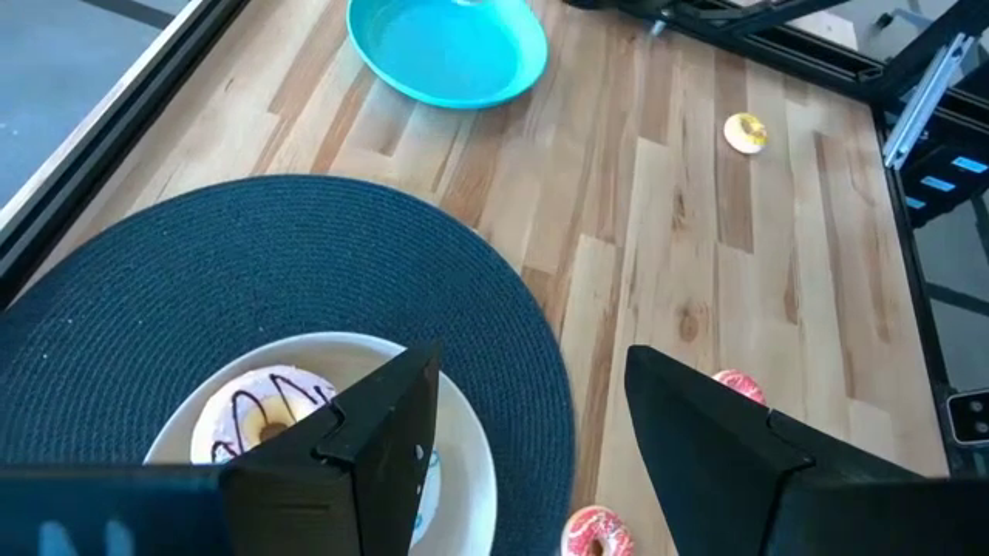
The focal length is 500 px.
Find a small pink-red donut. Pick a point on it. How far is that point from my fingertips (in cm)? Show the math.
Where the fingertips would meet: pixel (544, 371), depth ≈ 11.0 cm
Small pink-red donut: pixel (595, 525), depth ≈ 33.3 cm
Ahead = object depth − fingertip depth = 33.3 − 11.0 = 22.3 cm
Right of the fingertips ≈ 5.5 cm
Down from the fingertips ≈ 14.3 cm
Total distance = √(ahead² + right² + down²) = √(22.3² + 5.5² + 14.3²) = 27.1 cm
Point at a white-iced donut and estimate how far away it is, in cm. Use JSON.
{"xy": [269, 399], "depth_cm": 29.7}
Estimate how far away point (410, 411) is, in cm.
8.2
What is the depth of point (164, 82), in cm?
40.9
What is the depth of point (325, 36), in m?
0.491
